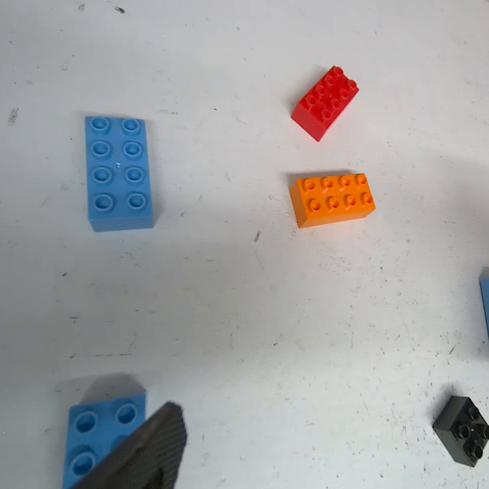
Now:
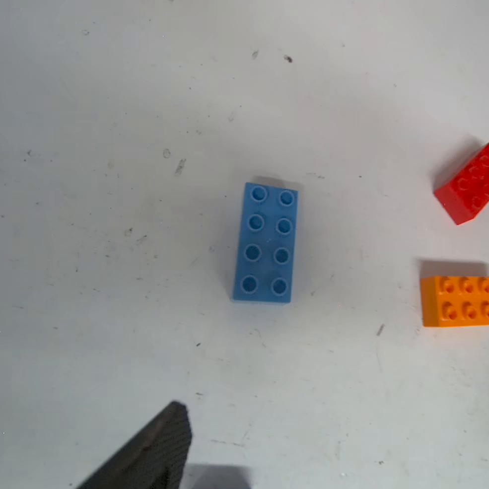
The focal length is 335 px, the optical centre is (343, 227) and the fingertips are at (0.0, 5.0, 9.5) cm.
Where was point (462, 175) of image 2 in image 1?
[310, 94]
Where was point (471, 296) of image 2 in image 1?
[332, 191]
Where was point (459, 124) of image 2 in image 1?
[305, 57]
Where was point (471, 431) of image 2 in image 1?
[357, 305]
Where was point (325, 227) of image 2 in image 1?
[185, 156]
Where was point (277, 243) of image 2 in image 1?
[127, 164]
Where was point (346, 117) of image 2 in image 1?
[191, 58]
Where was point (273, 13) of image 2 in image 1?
out of view
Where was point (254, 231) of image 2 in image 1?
[101, 156]
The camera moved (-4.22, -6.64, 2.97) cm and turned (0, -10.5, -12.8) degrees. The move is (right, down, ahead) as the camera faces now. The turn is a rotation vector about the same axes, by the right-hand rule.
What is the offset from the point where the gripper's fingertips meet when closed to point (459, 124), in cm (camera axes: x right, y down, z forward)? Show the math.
In image 1: (305, 57)
Lens distortion: small, but non-square pixels can throw off triangulation
Depth ≈ 29.1 cm
Right of the camera ≈ 10.1 cm
Down from the camera ≈ -8.4 cm
From the fingertips = (right, down, depth) - fingertips = (10.1, -8.4, 29.1) - (0.0, 5.0, 9.5) = (10.1, -13.4, 19.6) cm
Is that point where the fingertips would close? no
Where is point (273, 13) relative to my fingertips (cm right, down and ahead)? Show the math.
In image 1: out of view, so can't triangulate
Depth ≈ 25.0 cm
Right of the camera ≈ -5.2 cm
Down from the camera ≈ -15.0 cm
From the fingertips = (right, down, depth) - fingertips = (-5.2, -15.0, 25.0) - (0.0, 5.0, 9.5) = (-5.2, -20.0, 15.5) cm
Is that point where the fingertips would close? no
